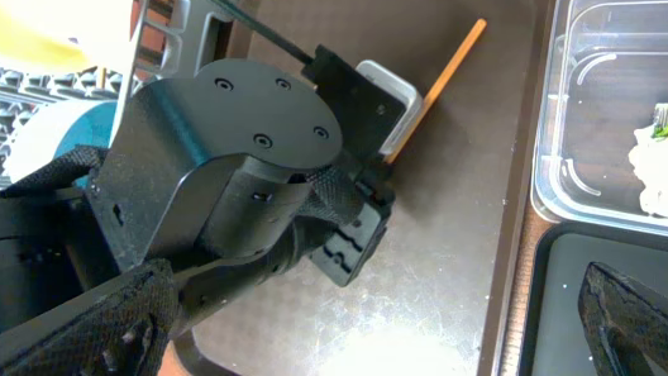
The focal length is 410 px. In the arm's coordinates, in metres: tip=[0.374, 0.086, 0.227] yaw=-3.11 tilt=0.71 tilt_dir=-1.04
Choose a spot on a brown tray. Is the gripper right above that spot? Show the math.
Brown tray: at (389, 8)
Where the gripper would land: (490, 245)
Error right in the image ≈ -0.079 m
Error up in the image ≈ 0.204 m
Image right, in the arm's axes = (cos(yaw), sin(yaw)) = (cos(-3.11), sin(-3.11)) = (-1.000, -0.032)
Image up, in the arm's axes = (-sin(yaw), cos(yaw)) = (0.032, -1.000)
Move = error right × image right + error up × image up = -0.079 × (-1.000, -0.032) + 0.204 × (0.032, -1.000) = (0.086, -0.201) m
Target = tip + move = (0.374, 0.086) + (0.086, -0.201) = (0.460, -0.115) m
Length of the move = √(0.086² + (-0.201)²) = 0.219 m
Lined up (within 0.02 m)? 0.219 ≥ 0.02, so no
